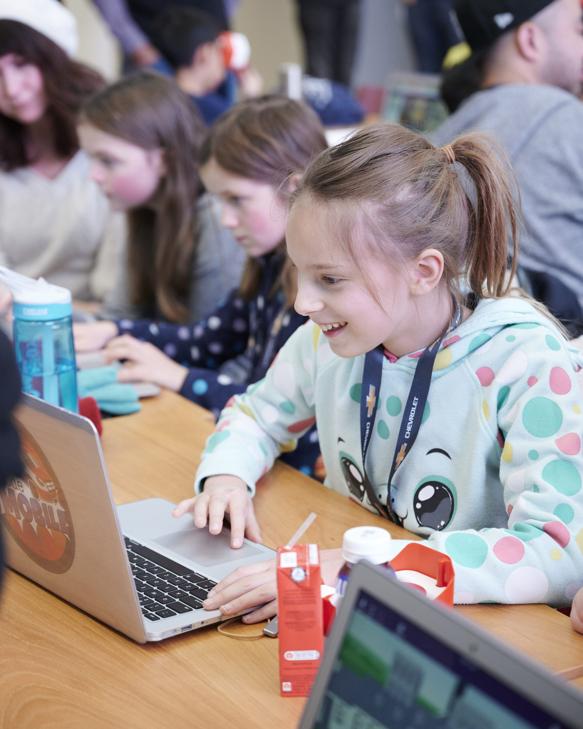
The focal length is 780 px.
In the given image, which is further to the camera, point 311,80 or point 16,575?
point 311,80

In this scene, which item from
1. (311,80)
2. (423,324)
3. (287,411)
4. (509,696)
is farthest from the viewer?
(311,80)

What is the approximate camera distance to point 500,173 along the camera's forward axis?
976 millimetres

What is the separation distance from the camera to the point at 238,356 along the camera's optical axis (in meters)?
1.91

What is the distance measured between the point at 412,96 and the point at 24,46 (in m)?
1.43

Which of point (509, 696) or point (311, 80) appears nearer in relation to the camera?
point (509, 696)

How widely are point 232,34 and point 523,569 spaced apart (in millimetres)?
3454

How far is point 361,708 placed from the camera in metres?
0.49

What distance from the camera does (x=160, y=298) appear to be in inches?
79.8

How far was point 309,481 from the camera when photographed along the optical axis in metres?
1.15

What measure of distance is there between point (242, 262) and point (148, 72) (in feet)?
1.90

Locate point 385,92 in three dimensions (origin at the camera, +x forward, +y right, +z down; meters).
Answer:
(4.45, 0.53, -1.55)

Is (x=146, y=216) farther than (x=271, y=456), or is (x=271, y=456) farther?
(x=146, y=216)

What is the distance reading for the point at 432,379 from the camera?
1.00 m

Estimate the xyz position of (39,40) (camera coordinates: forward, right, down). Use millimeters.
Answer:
(2333, -755, -968)

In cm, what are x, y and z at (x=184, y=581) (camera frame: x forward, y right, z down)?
(85, -12, 24)

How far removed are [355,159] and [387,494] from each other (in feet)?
1.45

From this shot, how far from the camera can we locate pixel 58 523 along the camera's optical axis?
29.0 inches

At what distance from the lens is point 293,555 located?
0.65m

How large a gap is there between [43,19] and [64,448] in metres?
2.09

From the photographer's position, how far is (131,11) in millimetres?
3932

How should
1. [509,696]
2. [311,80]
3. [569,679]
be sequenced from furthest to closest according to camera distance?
[311,80]
[569,679]
[509,696]

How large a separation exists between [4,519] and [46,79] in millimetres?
1933
